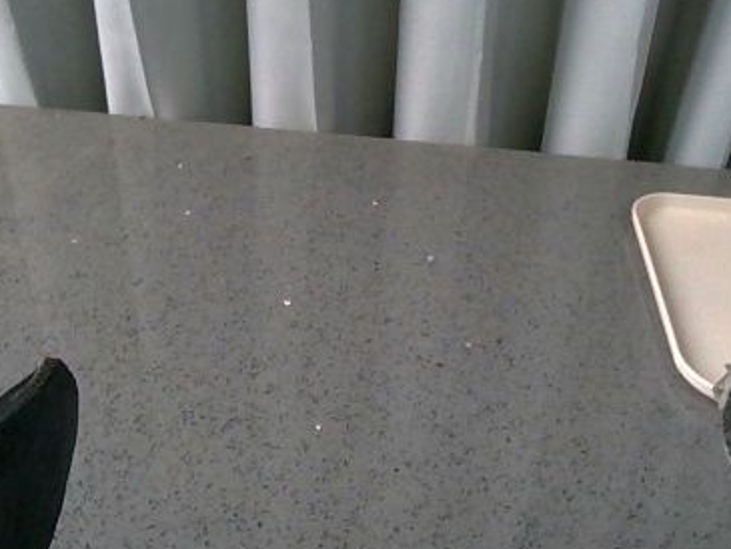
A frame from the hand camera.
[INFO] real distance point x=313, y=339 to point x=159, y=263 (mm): 133
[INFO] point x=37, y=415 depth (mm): 86
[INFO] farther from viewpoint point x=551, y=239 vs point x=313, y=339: point x=551, y=239
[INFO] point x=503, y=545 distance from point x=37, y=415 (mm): 320
